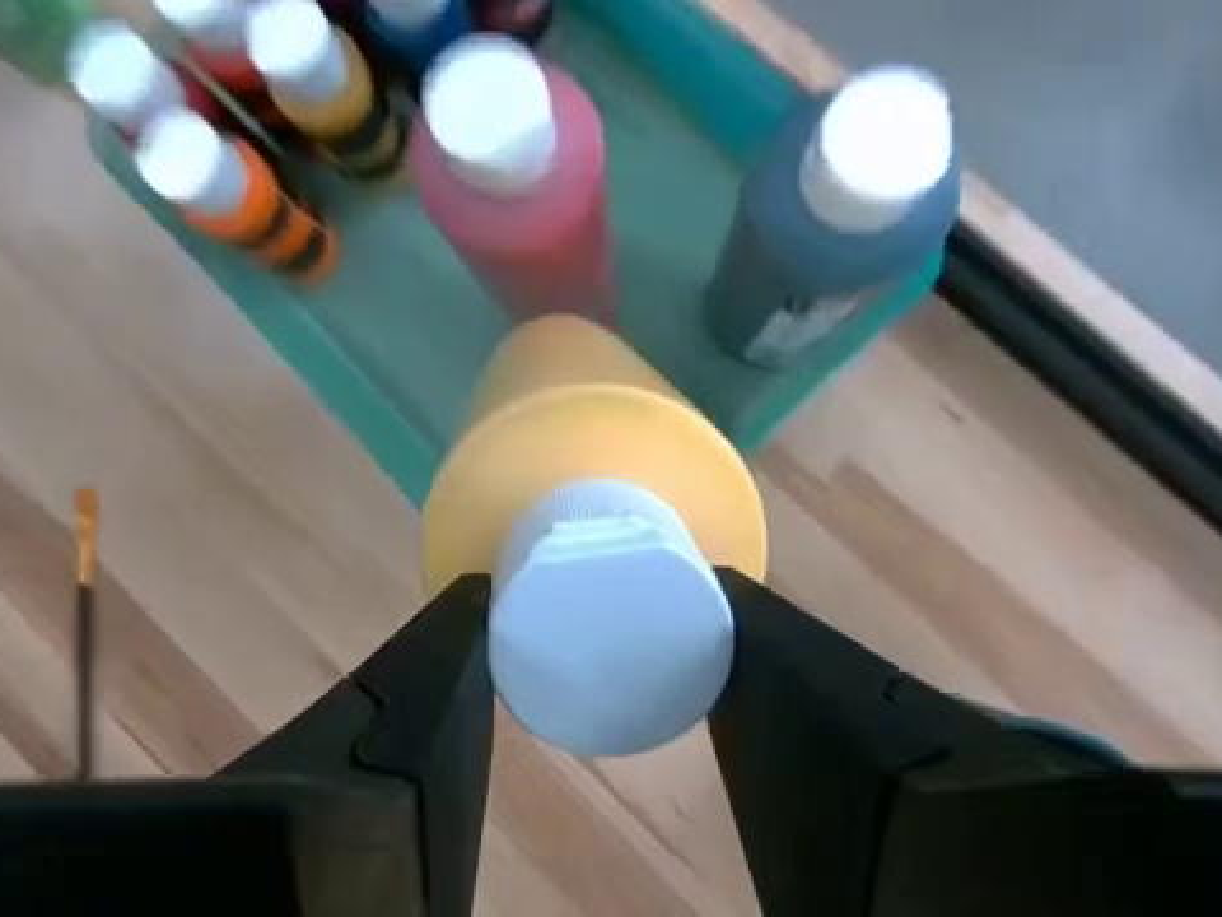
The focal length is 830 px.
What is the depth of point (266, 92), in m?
0.291
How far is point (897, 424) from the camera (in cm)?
31.7
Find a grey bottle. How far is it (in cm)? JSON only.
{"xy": [849, 194], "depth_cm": 16.9}
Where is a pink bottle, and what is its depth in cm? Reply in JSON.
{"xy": [507, 169], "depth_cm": 18.0}
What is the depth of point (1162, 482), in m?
0.303
